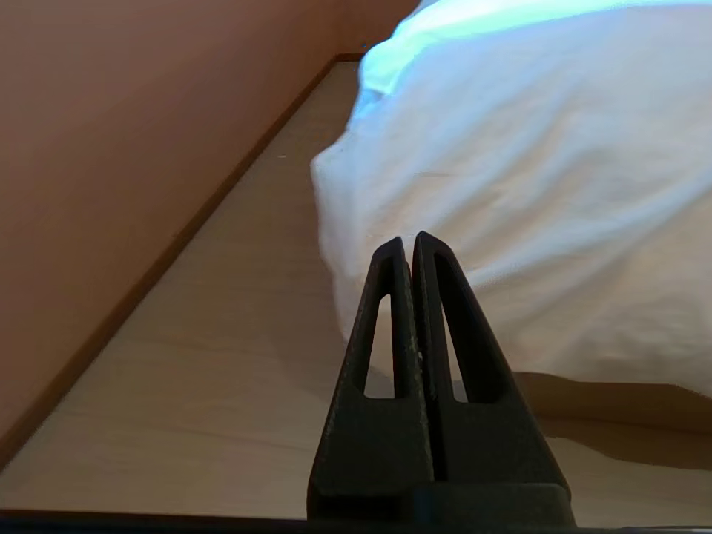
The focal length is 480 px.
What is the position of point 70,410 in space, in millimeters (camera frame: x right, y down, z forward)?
(-552, 277, 931)

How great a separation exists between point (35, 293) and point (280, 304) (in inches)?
19.09

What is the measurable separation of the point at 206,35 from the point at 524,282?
130.4 centimetres

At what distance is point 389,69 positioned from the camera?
24.05 inches

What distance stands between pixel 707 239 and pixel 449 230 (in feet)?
0.82

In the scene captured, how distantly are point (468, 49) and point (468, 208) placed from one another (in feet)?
0.67

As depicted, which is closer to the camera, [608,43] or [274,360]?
[608,43]

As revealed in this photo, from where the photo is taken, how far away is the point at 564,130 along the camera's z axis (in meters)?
0.50

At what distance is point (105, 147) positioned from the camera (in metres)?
1.04

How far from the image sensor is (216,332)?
3.533 ft

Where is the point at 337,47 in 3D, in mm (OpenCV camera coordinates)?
(-111, -1311, 2873)

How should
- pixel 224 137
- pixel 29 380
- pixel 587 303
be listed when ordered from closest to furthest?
pixel 587 303
pixel 29 380
pixel 224 137

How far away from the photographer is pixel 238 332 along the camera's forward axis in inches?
42.26

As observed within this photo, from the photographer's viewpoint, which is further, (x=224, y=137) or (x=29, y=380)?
(x=224, y=137)

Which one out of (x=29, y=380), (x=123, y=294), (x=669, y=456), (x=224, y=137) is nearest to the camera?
(x=669, y=456)

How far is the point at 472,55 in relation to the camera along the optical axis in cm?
56.3

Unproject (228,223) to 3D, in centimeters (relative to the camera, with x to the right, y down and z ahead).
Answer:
(-38.0, -13.0, 144.6)

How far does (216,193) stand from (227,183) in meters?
0.08

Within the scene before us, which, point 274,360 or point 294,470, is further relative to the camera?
point 274,360

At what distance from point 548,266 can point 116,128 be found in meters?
0.98

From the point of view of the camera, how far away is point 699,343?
48.6 cm

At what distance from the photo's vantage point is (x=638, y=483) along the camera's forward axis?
2.418 feet

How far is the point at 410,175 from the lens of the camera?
534mm
